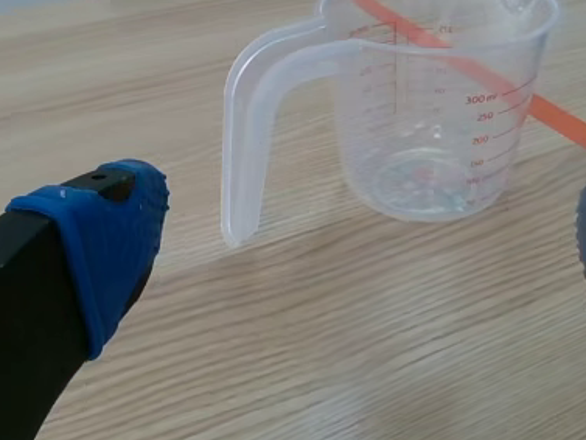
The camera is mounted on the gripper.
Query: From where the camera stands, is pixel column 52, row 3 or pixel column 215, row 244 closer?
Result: The closer one is pixel column 215, row 244.
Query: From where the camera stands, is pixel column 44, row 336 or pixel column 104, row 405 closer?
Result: The closer one is pixel column 44, row 336.
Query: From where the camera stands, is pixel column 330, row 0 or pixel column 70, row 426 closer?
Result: The closer one is pixel column 70, row 426.
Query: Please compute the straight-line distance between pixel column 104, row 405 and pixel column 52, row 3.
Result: ~45.2 centimetres
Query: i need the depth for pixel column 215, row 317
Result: I'd say 23.5 centimetres.
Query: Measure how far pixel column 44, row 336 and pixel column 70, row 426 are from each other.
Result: My estimate is 12.7 centimetres.
